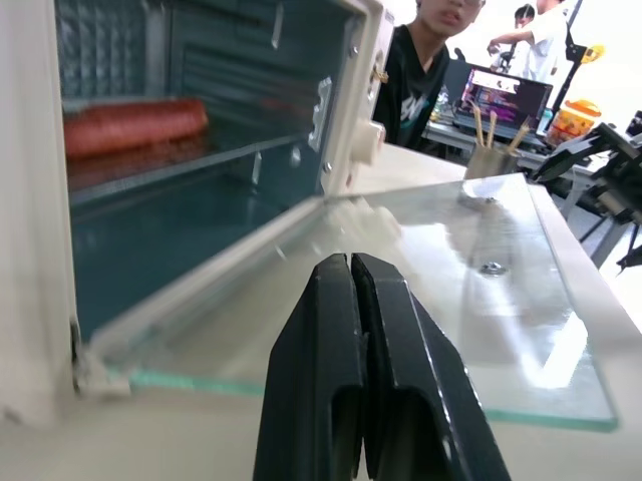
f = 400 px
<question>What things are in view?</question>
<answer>A small oven with its glass door open, a sausage, a black gripper, a cup of wooden sticks, a laptop, people and part of a robot arm.</answer>
<question>By what amount is the person @ 430,60 deeper than the surface at 367,440 in cm? Round it.</question>
<answer>Roughly 98 cm.</answer>
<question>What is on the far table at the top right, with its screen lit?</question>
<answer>A laptop</answer>
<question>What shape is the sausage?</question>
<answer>Long and cylindrical</answer>
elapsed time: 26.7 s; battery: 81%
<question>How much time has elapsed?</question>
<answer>26.7 s</answer>
